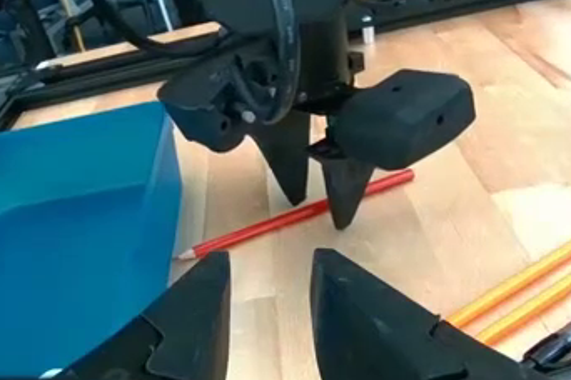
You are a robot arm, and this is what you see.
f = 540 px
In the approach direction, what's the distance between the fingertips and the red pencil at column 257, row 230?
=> 9.0 in
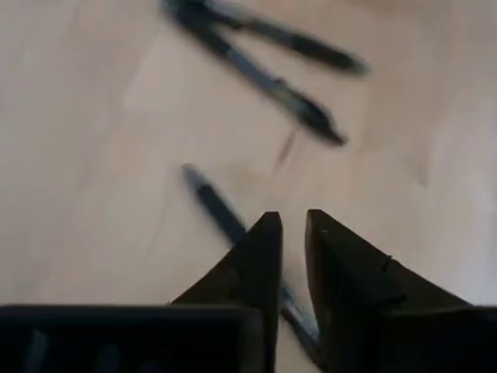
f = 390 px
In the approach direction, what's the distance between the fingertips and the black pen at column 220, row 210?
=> 3.5 in
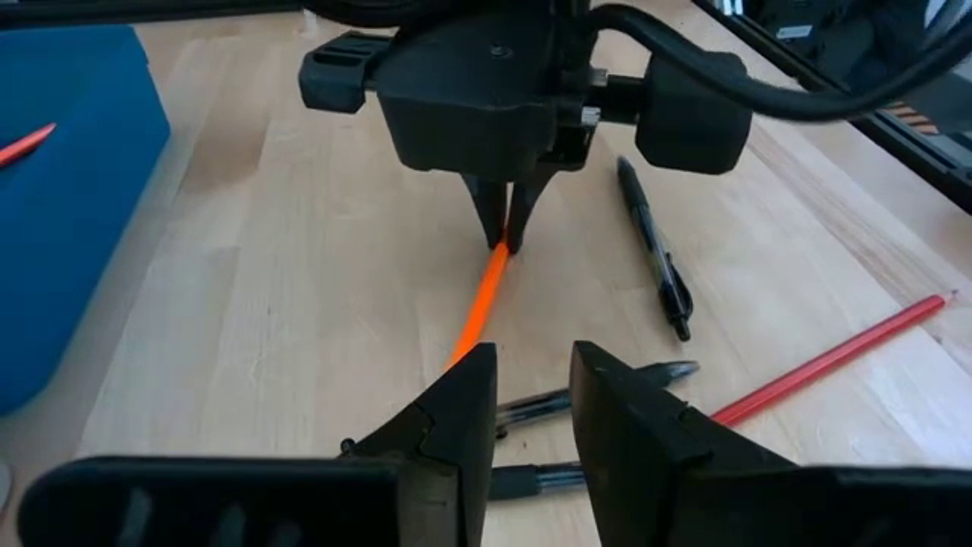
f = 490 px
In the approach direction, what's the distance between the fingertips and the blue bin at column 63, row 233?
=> 4.7 in
